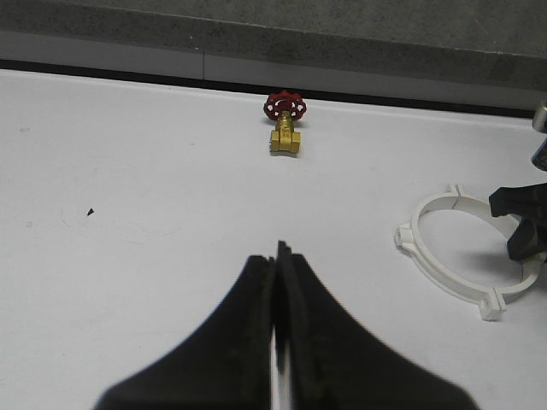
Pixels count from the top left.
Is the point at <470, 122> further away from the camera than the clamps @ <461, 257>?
Yes
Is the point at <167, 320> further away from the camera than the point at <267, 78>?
No
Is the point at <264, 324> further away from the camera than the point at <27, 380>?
No
